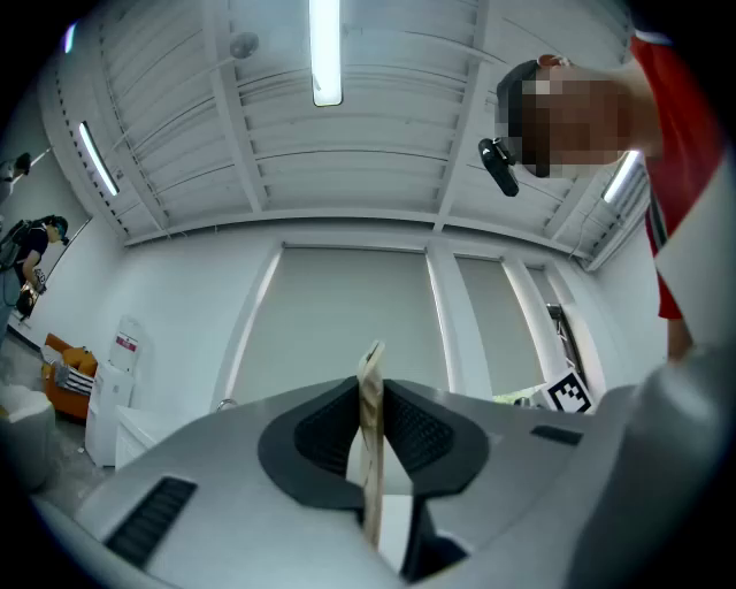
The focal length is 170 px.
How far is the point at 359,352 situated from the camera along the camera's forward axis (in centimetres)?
119.2

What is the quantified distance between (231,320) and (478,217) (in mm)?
2583

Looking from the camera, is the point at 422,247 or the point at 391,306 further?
the point at 422,247

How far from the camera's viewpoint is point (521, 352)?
1.235m

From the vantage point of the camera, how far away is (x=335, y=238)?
1711mm

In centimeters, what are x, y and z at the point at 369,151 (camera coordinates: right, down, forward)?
(0.6, -126.9, 128.4)

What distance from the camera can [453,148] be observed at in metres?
1.175

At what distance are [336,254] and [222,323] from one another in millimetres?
1188

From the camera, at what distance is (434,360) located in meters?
1.185

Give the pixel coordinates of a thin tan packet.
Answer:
(372, 387)

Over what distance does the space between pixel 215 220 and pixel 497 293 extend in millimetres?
3262

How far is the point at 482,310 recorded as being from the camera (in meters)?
1.465

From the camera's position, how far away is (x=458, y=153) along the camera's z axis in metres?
1.126

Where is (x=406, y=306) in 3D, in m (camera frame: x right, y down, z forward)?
(0.315, 0.109, 1.431)

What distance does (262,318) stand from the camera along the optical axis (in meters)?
1.284

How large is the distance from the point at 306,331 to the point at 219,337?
65.7 cm

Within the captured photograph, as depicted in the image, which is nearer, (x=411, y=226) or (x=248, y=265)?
(x=248, y=265)

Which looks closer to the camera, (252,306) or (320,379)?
(320,379)
